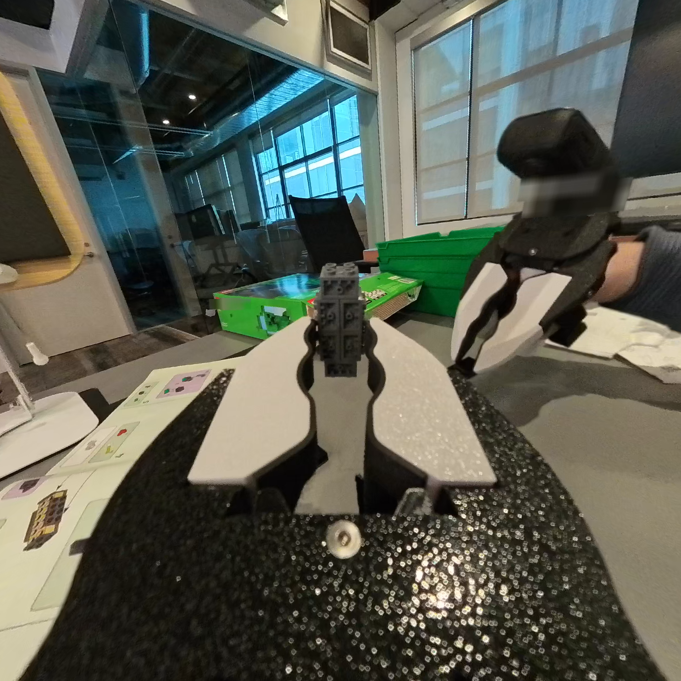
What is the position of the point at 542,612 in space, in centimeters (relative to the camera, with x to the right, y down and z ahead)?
(3.0, 4.0, 4.2)

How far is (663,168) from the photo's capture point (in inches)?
68.70

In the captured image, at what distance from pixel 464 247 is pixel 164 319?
398.1 cm

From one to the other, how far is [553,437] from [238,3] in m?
3.618

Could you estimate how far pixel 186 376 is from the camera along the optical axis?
1.263ft

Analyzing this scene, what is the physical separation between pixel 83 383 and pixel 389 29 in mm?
4983

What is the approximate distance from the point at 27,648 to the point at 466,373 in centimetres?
29.1

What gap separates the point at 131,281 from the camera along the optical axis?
3250 mm

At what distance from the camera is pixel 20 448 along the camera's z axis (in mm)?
273

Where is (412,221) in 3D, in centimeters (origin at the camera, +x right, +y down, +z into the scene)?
(107.3, -176.3, 424.6)

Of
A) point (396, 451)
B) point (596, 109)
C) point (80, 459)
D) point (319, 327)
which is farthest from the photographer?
point (596, 109)

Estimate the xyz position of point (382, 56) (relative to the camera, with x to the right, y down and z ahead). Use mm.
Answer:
(504, -3432, 3453)

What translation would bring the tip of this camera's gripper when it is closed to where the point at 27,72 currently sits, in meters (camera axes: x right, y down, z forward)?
(-2.645, -2.252, 2.267)

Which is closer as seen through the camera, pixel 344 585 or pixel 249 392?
pixel 344 585

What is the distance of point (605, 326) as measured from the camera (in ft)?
1.060

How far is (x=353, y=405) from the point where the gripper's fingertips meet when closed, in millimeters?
156

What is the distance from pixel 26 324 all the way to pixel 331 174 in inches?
168.42

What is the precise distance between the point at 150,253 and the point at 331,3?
3.226 metres

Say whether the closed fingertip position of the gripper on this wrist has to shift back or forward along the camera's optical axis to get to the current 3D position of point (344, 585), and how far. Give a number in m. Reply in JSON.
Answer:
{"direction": "back", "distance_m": 0.100}

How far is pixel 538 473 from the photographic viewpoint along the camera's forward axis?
0.064 meters

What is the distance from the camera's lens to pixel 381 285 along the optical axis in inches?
18.16

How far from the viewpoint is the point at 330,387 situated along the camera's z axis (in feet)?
1.048

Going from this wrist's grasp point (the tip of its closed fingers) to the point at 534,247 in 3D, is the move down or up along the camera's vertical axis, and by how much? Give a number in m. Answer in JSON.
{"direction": "up", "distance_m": 0.065}

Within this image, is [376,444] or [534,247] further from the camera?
[534,247]

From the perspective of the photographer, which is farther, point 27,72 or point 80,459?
point 27,72

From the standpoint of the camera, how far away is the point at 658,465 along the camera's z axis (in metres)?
0.181

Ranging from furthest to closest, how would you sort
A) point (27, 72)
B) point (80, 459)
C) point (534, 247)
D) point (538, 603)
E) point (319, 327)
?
point (27, 72) → point (80, 459) → point (534, 247) → point (319, 327) → point (538, 603)
